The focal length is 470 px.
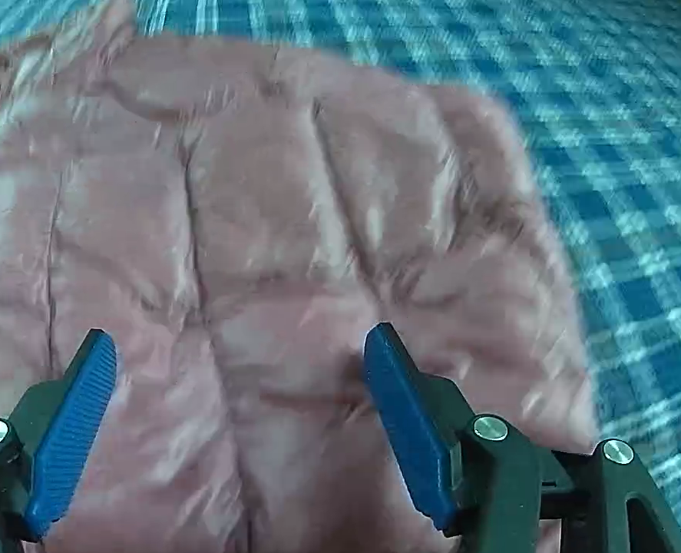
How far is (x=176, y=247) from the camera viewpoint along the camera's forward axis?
178 mm

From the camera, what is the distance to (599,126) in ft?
0.958

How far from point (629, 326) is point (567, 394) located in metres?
0.079

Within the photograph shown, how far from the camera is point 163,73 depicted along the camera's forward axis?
0.261 meters

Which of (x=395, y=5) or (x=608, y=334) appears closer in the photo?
(x=608, y=334)

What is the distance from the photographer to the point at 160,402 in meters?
0.136

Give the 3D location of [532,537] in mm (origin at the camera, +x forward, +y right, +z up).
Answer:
(58, 30, -39)

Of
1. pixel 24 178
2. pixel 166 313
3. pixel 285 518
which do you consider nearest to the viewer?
pixel 285 518

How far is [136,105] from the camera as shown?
241 millimetres

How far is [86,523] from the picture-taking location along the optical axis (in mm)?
109

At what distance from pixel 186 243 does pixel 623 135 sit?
30.6cm

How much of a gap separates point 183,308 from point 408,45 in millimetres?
282

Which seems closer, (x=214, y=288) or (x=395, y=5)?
(x=214, y=288)

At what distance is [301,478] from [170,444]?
4.0 centimetres

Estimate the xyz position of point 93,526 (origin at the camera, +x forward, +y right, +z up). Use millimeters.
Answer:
(110, -66, -76)

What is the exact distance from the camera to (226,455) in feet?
0.430

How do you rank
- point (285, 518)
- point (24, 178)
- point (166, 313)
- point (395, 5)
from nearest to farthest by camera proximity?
point (285, 518) → point (166, 313) → point (24, 178) → point (395, 5)

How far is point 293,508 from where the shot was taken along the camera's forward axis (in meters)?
0.127

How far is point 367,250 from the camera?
178mm

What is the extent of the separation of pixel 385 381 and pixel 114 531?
0.290 ft

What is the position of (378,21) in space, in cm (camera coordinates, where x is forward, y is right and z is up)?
(35.9, 4.0, 21.3)

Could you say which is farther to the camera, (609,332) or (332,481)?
(609,332)

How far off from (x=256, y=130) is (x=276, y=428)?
149 millimetres
